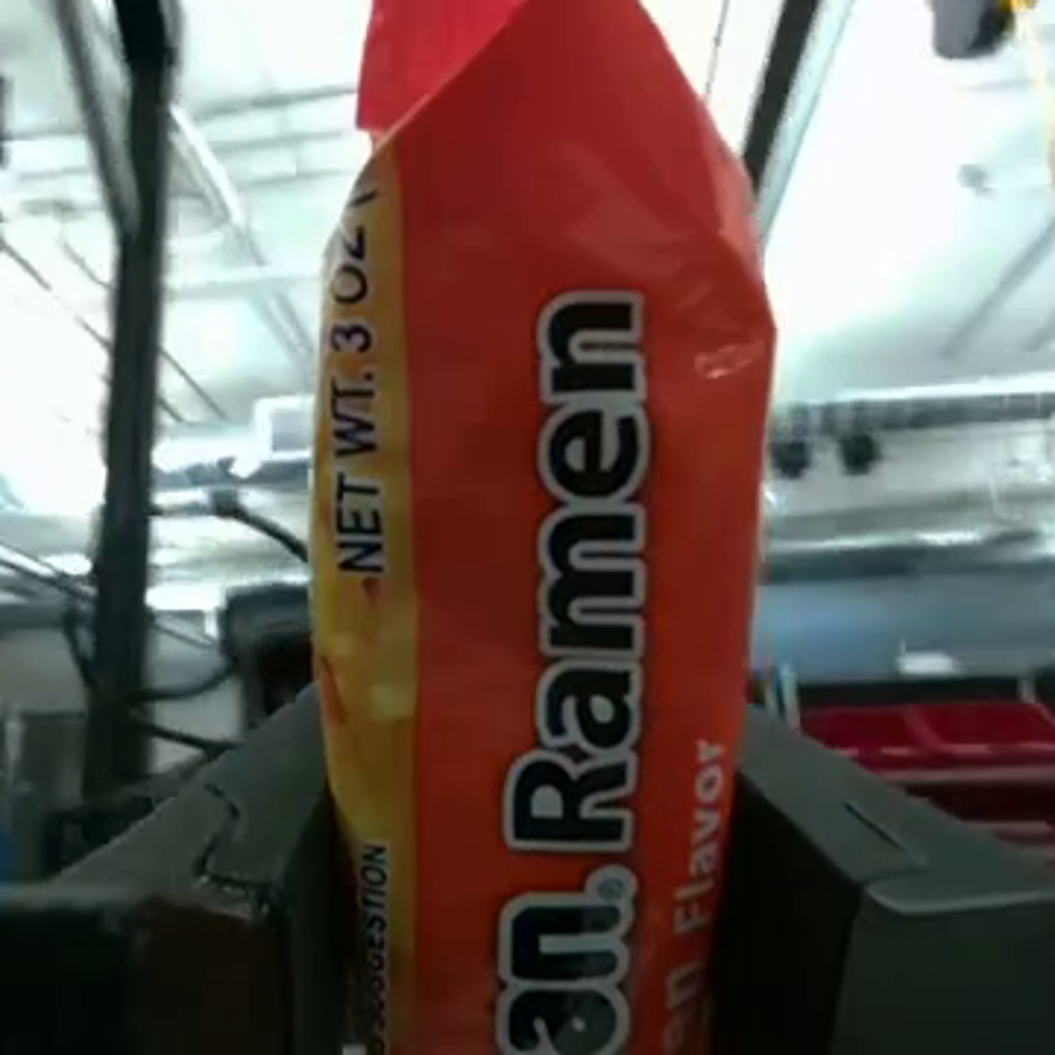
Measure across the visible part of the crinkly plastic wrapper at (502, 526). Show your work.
Real span ≈ 3.3 cm
Opposite edges: (313, 519), (758, 537)
Apparent span = √((758 - 313)² + (537 - 519)²) = 445 px
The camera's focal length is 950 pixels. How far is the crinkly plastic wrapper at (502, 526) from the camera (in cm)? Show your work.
Depth = focal length · real span / apparent span = 950 · 3.3 / 445 = 7.0 cm
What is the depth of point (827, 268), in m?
3.439
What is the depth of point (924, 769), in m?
3.815
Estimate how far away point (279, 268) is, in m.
3.402
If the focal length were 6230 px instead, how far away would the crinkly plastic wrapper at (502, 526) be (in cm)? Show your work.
Depth = focal length · real span / apparent span = 6230 · 3.3 / 445 = 46.2 cm
